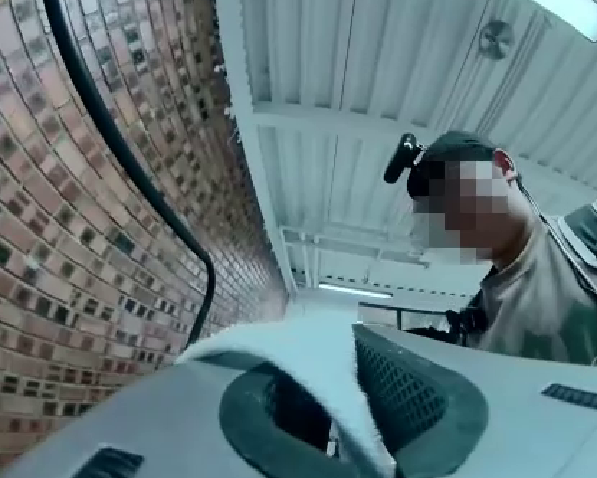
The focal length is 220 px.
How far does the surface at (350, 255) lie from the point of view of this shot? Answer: Around 3.135 metres
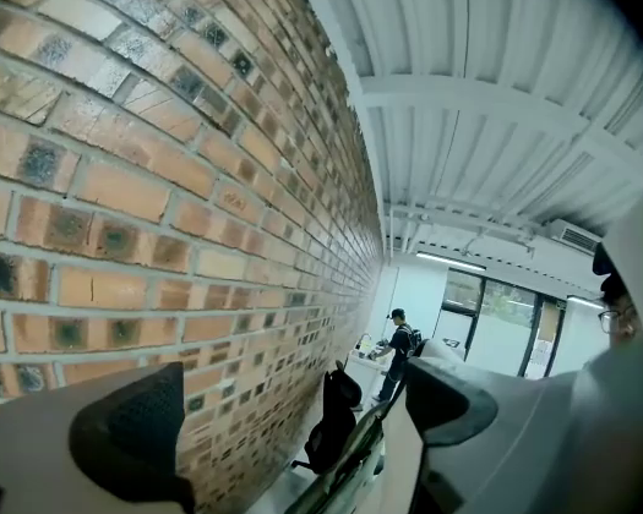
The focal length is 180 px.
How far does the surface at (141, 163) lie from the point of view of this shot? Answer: Around 0.153 metres
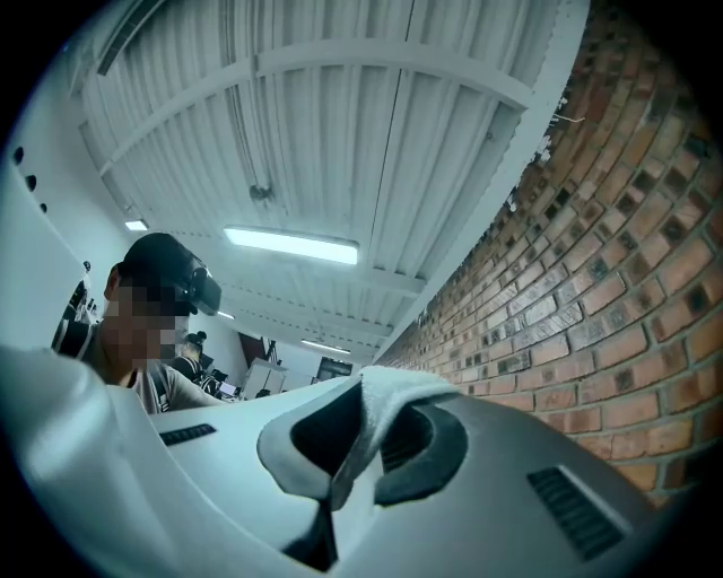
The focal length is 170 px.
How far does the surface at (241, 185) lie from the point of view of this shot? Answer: Around 1.216 metres
